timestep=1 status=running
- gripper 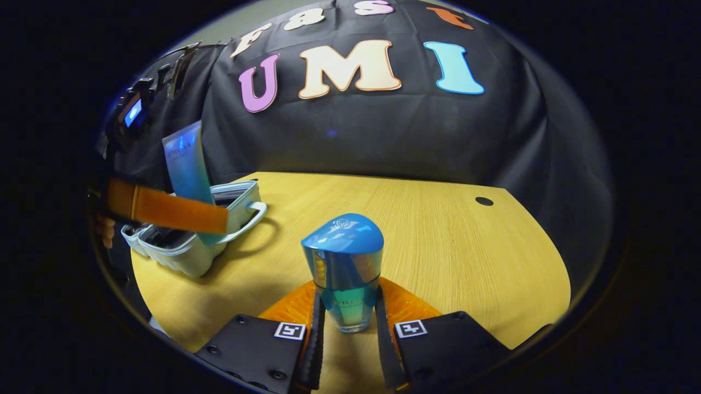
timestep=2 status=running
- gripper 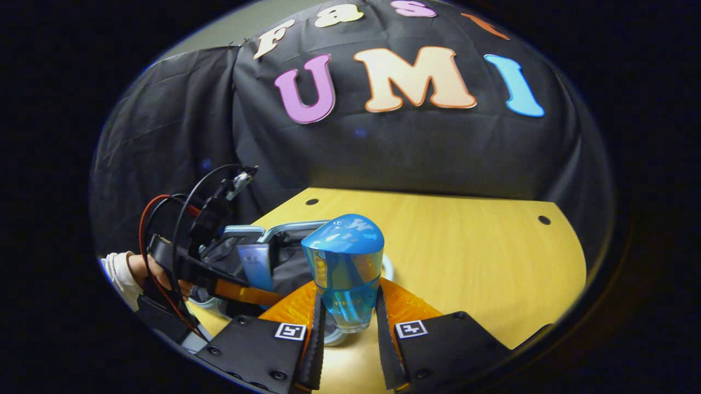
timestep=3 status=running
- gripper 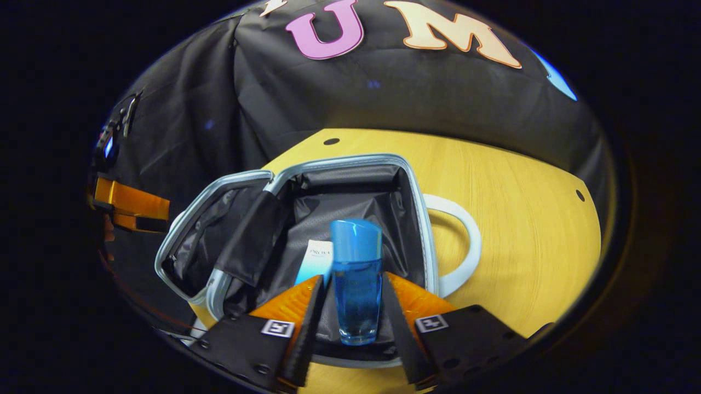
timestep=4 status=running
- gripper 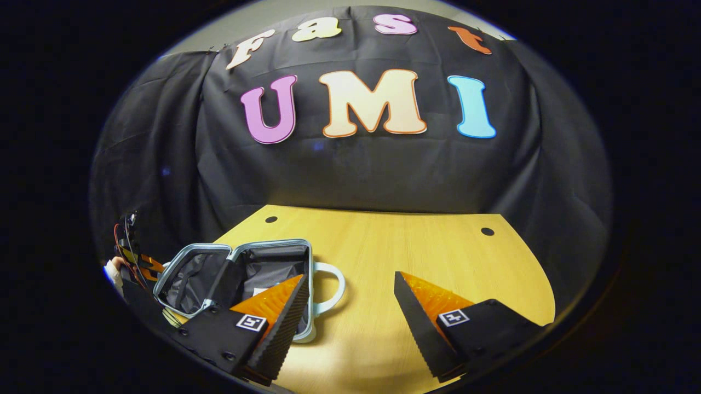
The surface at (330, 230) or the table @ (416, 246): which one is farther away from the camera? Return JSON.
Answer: {"result": "surface at (330, 230)"}
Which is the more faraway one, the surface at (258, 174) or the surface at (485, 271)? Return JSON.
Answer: {"result": "surface at (258, 174)"}
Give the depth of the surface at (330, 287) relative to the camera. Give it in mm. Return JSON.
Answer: {"result_mm": 388}
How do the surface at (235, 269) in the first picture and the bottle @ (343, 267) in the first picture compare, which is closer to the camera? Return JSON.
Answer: {"result": "bottle @ (343, 267) in the first picture"}
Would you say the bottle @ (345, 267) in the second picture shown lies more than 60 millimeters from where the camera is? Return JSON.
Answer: {"result": true}
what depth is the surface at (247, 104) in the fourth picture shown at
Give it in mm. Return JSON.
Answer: {"result_mm": 591}
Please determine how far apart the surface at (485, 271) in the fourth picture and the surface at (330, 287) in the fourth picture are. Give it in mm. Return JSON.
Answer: {"result_mm": 448}
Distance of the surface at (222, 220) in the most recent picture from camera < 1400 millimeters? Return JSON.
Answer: {"result": true}
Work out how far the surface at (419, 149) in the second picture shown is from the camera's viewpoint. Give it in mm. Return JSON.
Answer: {"result_mm": 562}
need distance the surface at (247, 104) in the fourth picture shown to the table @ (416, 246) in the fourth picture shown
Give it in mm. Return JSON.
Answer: {"result_mm": 968}
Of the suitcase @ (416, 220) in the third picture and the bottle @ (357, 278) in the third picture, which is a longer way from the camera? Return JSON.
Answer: {"result": "suitcase"}
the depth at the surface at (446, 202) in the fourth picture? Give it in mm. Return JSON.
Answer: {"result_mm": 674}
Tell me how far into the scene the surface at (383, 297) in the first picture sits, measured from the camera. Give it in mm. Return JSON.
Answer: {"result_mm": 104}
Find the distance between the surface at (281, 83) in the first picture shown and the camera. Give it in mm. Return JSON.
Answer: {"result_mm": 552}
